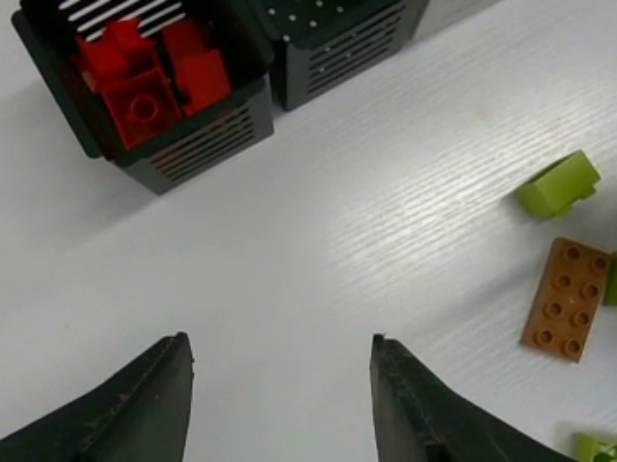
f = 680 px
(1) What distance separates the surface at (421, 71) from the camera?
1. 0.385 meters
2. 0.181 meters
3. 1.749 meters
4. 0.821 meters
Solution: 1
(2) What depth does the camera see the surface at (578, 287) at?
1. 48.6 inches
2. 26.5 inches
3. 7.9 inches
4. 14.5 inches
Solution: 4
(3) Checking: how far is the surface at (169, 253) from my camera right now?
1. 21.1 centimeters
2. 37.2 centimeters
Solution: 2
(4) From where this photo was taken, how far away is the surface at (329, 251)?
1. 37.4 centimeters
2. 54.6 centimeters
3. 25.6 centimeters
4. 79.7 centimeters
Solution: 1
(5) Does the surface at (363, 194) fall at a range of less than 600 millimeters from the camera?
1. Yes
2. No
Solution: 1
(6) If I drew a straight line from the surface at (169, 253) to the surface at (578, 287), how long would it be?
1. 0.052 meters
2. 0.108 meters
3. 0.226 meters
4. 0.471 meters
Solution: 3
